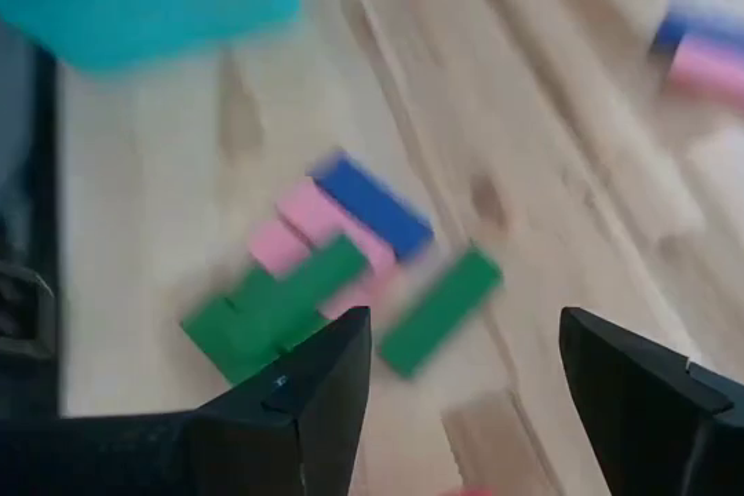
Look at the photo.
Prompt: If the photo were rotated 90 degrees clockwise, which would be further left: the green block at (470, 280) or the blue block at (357, 190)?
Response: the green block

Prompt: Does the right half of the photo contain more or less of the pink block at (708, 70) than the left half?
Response: more

Prompt: Horizontally speaking, is the blue block at (357, 190) between the pink block at (708, 70) and the right edge of the image?
Response: no

Prompt: Counting pixel rows from the top of the image, which of the green block at (470, 280) or the pink block at (708, 70) has the lower row index?
Response: the pink block

Prompt: Which way does the blue block at (357, 190) slide in the picture if it's pulled away from the green block at (470, 280), left or right?
Response: left

